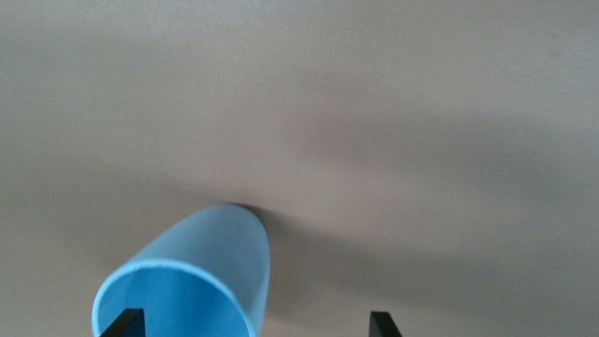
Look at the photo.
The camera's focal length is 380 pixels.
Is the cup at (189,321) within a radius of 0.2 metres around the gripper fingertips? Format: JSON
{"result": true}

